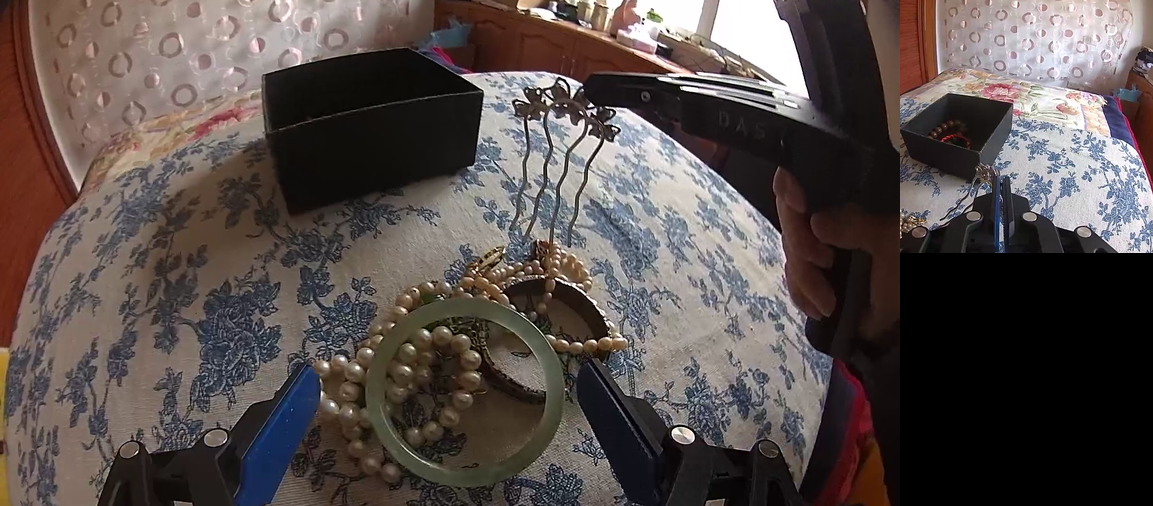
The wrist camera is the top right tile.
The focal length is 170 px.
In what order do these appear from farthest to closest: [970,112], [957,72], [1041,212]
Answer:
[957,72] → [970,112] → [1041,212]

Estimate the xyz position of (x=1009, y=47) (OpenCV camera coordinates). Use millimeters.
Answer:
(-179, -954, 1924)

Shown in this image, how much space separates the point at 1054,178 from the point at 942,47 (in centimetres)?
239.7

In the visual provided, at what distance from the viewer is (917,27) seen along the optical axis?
965 millimetres

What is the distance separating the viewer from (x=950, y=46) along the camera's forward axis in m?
1.970

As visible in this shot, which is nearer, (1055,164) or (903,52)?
(1055,164)

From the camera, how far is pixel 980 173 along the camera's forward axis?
0.135 metres

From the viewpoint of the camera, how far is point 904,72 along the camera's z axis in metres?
0.970

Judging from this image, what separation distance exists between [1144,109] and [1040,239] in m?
1.830

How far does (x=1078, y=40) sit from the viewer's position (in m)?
1.761

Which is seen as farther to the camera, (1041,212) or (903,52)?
(903,52)

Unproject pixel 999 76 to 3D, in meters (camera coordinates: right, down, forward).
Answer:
(-0.217, -0.426, 1.415)

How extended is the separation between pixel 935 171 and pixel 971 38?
2132 mm

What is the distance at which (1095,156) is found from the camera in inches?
11.08

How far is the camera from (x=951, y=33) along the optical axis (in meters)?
1.878

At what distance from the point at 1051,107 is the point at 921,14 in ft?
3.946

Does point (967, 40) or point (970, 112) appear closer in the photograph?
point (970, 112)

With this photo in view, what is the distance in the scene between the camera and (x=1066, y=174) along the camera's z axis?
0.243 meters

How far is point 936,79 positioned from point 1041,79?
127.9 cm

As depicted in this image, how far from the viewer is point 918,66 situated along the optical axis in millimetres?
1109

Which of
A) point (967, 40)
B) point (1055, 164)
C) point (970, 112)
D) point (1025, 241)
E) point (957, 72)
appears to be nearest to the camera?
point (1025, 241)

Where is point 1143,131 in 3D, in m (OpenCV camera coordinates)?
(1.150, 0.021, 1.399)

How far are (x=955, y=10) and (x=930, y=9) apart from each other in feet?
1.065
